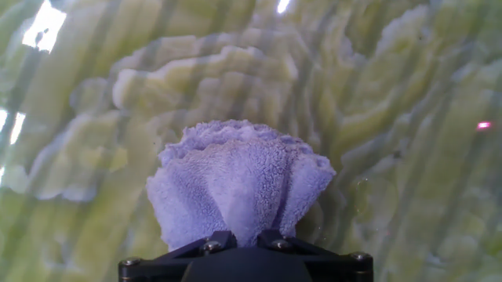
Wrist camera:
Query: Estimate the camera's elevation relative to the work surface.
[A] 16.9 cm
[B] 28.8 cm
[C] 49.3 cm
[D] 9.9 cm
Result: B
